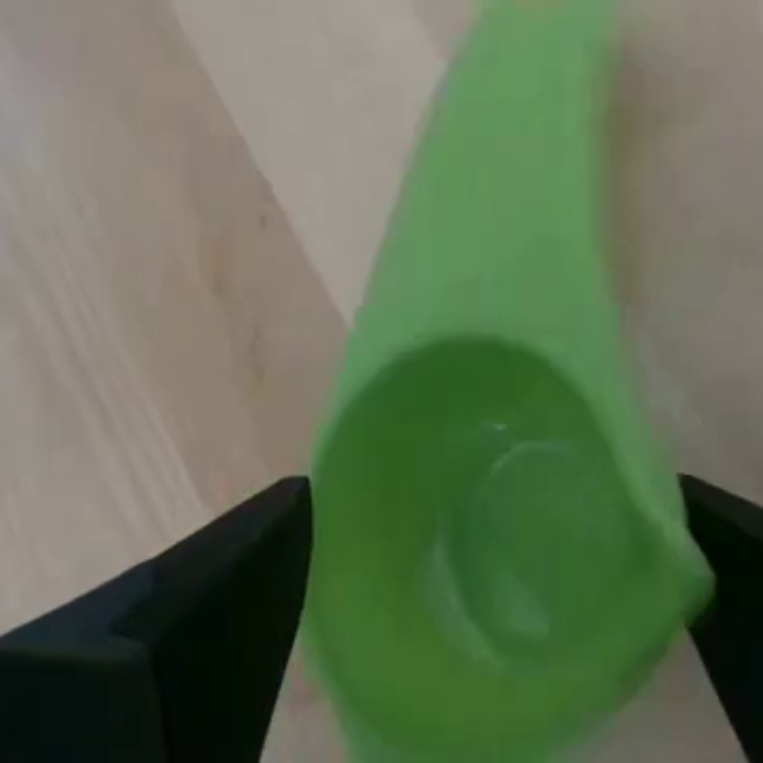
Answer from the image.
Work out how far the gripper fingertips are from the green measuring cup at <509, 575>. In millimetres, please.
12 millimetres.

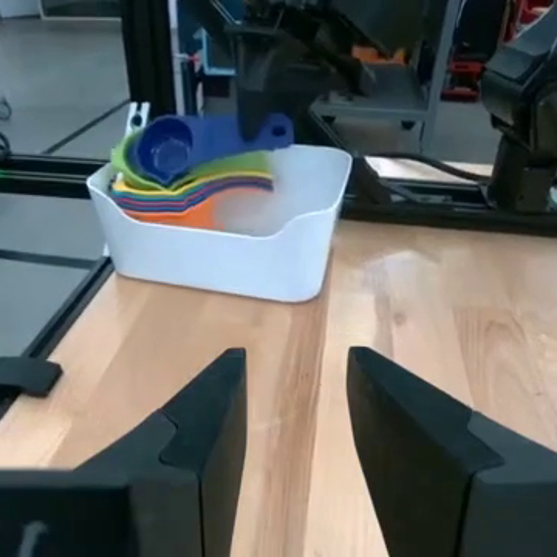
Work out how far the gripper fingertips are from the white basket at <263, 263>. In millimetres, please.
265 millimetres.

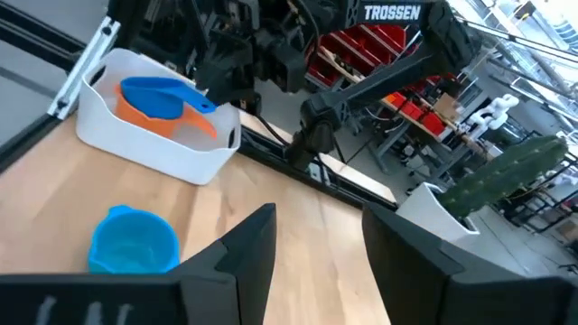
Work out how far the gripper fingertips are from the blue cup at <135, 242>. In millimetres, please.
243 millimetres.

